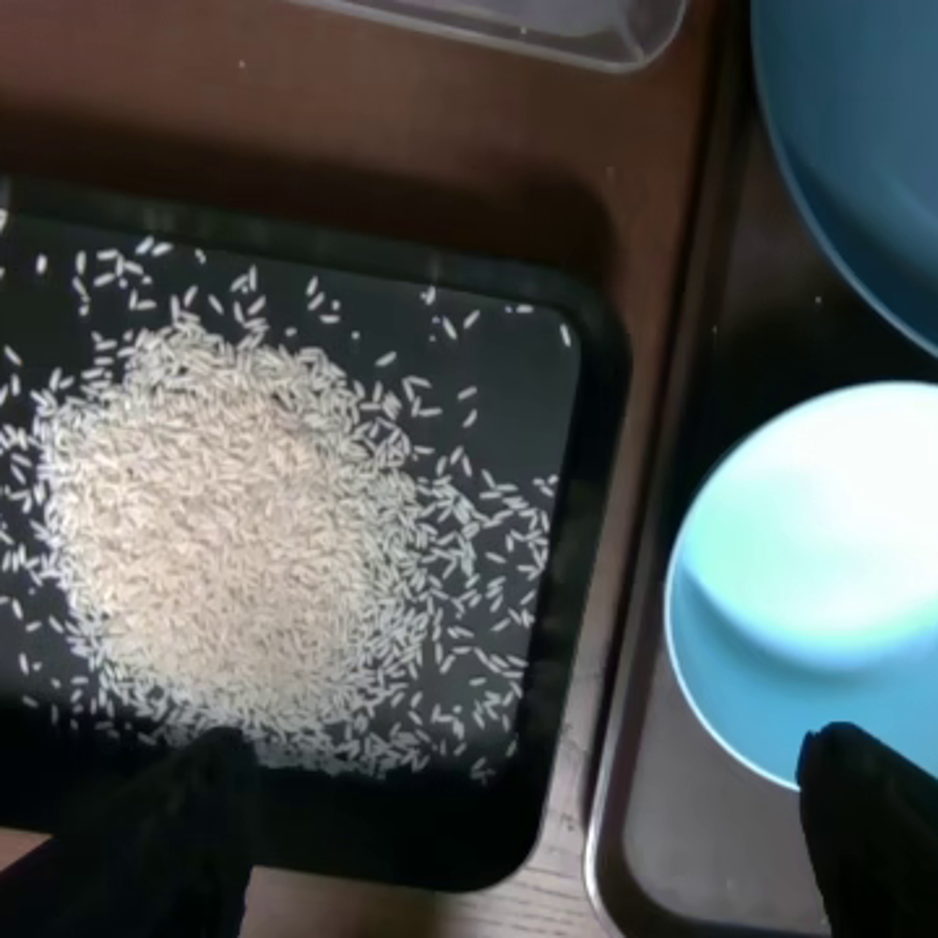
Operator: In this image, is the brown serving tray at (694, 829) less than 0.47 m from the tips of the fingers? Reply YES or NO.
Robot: YES
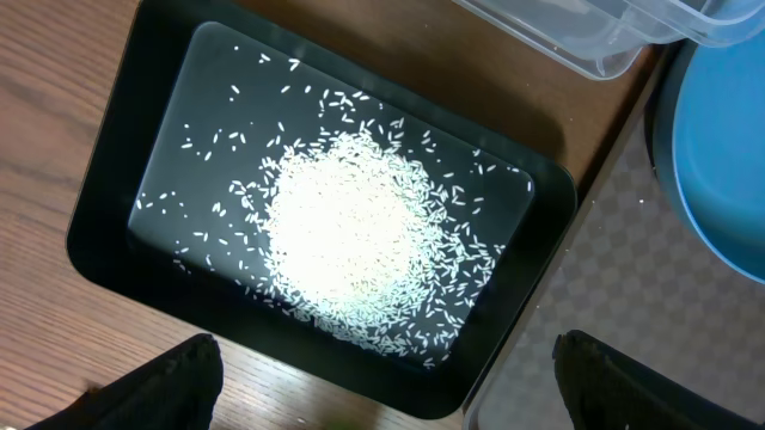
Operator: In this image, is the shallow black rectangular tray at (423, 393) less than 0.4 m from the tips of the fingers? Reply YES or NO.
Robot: YES
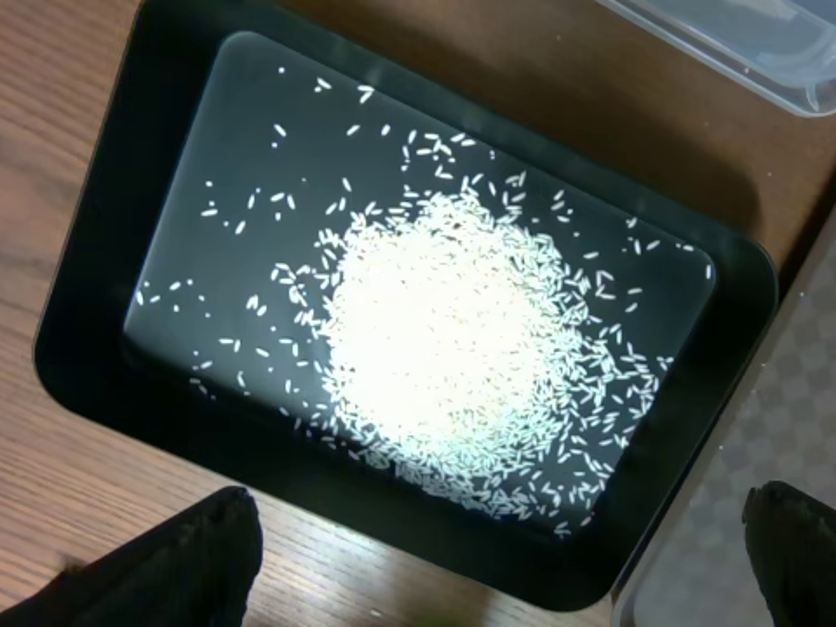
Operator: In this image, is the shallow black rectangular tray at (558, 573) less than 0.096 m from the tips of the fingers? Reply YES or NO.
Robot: NO
